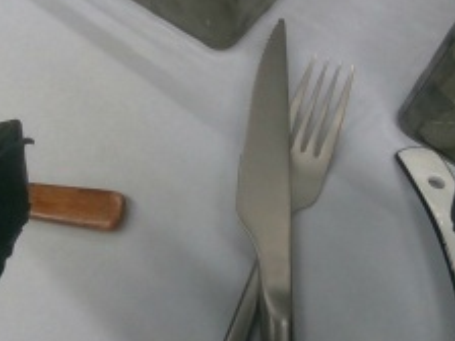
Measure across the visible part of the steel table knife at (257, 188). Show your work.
True span ≈ 2.0 cm
Opposite edges: (238, 189), (289, 188)
Span in the image = √((289 − 238)² + (189 − 188)²) = 51 px
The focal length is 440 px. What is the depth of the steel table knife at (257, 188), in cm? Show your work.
Distance from the camera = focal length × true span ÷ span in the image = 440 × 2.0 ÷ 51 = 17.3 cm
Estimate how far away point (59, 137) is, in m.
0.199
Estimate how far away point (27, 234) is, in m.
0.177
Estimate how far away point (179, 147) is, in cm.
19.2
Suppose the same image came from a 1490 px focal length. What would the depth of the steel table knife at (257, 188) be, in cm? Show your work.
Distance from the camera = focal length × true span ÷ span in the image = 1490 × 2.0 ÷ 51 = 58.4 cm
